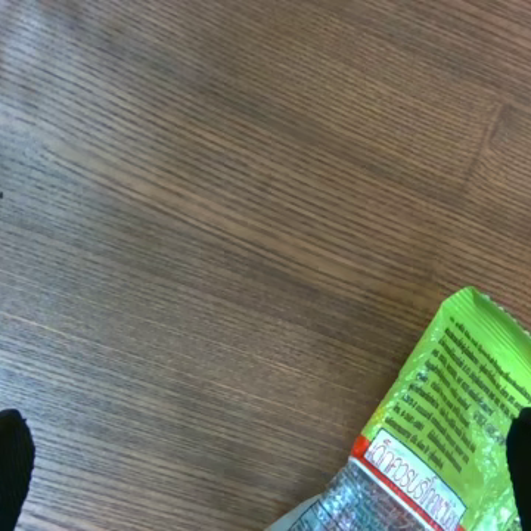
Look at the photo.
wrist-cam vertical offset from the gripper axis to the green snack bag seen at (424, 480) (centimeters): down 6.7
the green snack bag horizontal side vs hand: right
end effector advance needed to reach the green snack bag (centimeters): 4.5
